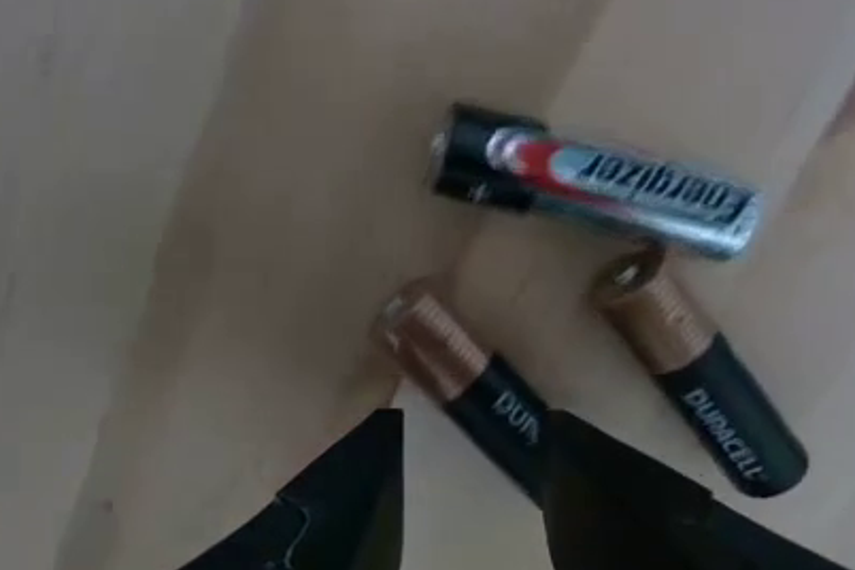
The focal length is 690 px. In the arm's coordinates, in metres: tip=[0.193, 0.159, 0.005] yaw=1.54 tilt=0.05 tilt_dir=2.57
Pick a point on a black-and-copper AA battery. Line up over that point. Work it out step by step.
Black-and-copper AA battery: pixel (679, 345)
Going straight down, the gripper lands at: (461, 421)
Offset right in the picture ≈ 0.036 m
Offset up in the picture ≈ 0.013 m
Picture right, in the arm's axes = (cos(yaw), sin(yaw)) = (cos(1.54), sin(1.54)) = (0.031, 1.000)
Picture up, in the arm's axes = (-sin(yaw), cos(yaw)) = (-1.000, 0.031)
Move = offset right * picture right + offset up * picture up = 0.036 * (0.031, 1.000) + 0.013 * (-1.000, 0.031) = (-0.012, 0.036) m
Goal = tip + move = (0.193, 0.159) + (-0.012, 0.036) = (0.181, 0.195) m
Length of the move = sqrt((-0.012)^2 + 0.036^2) = 0.038 m
Already lined up (within 0.02 m)? 0.038 >= 0.02, so no
